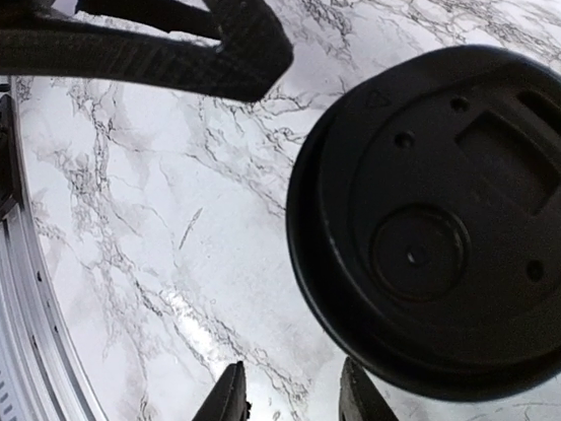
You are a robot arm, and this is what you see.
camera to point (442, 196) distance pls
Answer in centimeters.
Point (442, 196) sits about 6.3 centimeters away.
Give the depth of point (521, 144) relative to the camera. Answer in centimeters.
Roughly 6.3 centimeters.
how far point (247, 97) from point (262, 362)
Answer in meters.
Best guess: 0.147 meters.
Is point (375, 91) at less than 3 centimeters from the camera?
no
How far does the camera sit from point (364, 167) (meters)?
0.069 meters or so.
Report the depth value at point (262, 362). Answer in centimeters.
17.5 centimeters or so.
